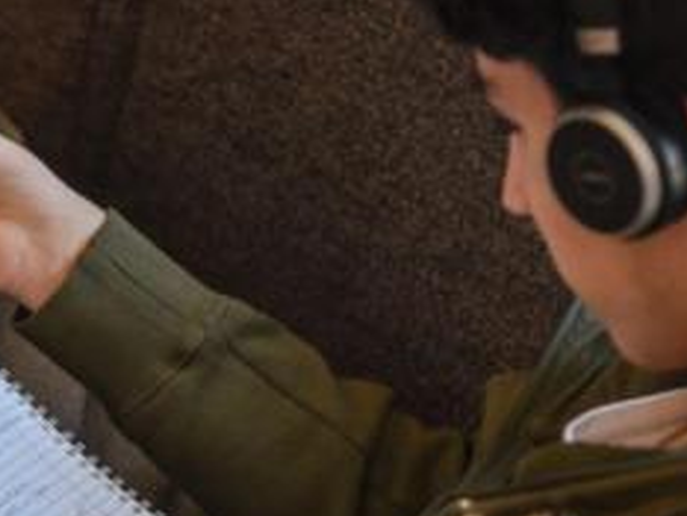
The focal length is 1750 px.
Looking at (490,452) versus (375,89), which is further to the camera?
(375,89)

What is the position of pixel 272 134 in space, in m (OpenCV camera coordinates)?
(-0.05, -0.08, 1.19)

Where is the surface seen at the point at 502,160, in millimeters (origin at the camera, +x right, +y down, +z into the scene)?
(97, -59, 1080)

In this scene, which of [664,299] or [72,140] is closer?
[664,299]

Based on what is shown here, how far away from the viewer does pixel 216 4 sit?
3.99 feet

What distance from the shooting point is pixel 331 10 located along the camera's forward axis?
1155mm

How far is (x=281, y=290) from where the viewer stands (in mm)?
1204

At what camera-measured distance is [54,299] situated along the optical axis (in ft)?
3.28

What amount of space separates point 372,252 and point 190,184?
6.9 inches

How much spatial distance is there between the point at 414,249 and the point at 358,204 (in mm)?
53

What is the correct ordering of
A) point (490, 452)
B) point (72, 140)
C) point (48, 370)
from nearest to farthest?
point (490, 452)
point (48, 370)
point (72, 140)

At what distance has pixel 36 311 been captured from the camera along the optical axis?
101cm

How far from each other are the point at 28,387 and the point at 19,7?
0.37 meters

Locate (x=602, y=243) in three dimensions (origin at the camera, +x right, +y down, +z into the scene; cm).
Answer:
(11, -1, 73)

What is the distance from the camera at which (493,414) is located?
947 mm

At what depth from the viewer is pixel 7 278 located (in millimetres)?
1022

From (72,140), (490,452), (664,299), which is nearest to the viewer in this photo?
(664,299)

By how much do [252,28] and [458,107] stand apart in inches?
7.1

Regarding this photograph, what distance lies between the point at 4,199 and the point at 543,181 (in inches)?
16.8

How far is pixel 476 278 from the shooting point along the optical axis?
1.09 m

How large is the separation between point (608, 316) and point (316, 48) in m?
0.45

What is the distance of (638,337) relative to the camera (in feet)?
2.48

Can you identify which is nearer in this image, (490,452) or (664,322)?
(664,322)
